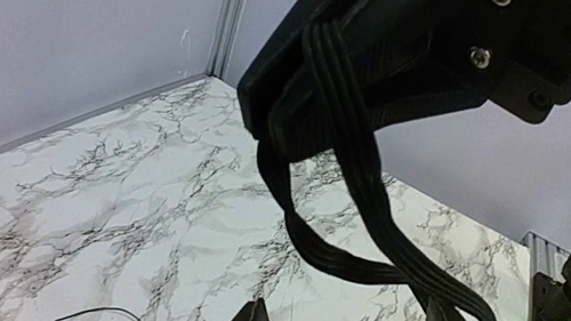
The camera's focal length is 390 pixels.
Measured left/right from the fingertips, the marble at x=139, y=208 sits 25 cm to the left.
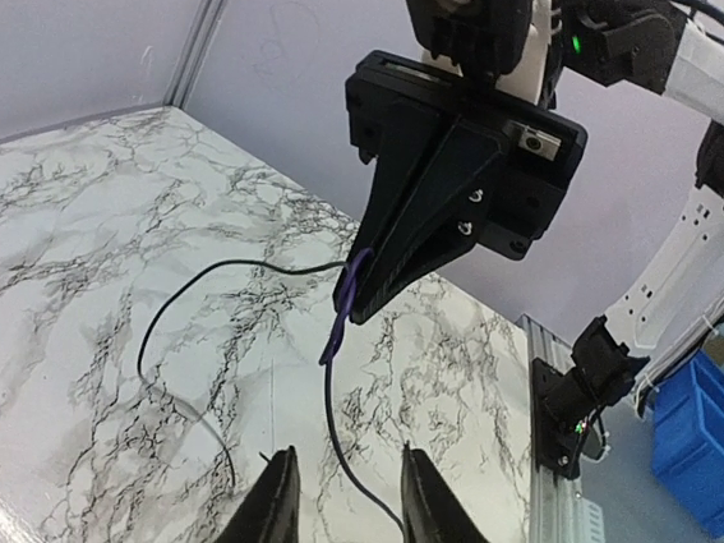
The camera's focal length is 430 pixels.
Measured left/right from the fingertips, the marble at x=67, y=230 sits 27 cm to the left.
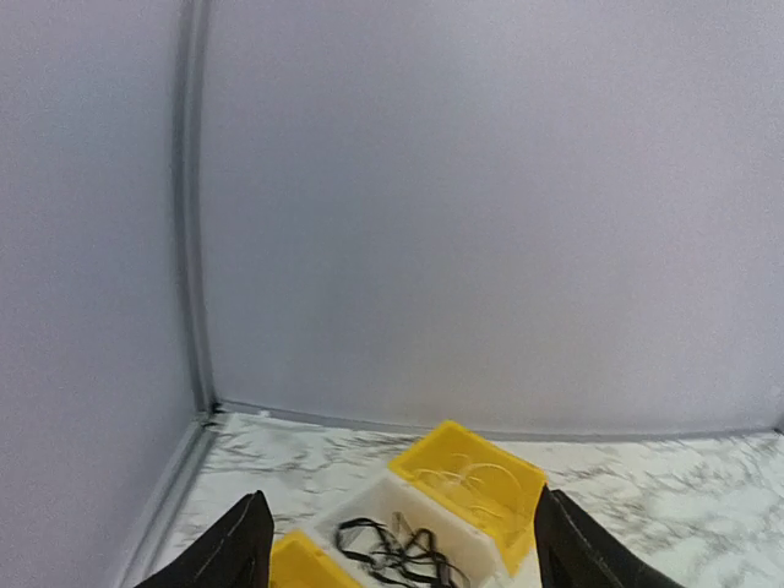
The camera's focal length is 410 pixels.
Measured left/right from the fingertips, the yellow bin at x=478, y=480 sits 10 cm to the right.
